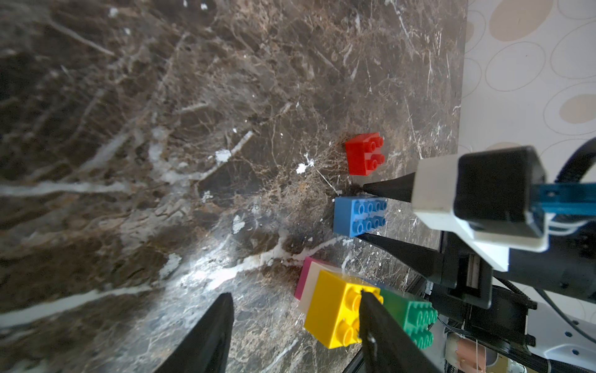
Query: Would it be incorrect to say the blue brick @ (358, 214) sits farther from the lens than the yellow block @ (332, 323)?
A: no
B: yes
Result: A
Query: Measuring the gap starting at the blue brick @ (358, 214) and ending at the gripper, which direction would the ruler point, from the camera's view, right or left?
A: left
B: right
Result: A
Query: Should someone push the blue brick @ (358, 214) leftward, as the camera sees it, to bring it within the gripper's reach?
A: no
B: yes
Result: B
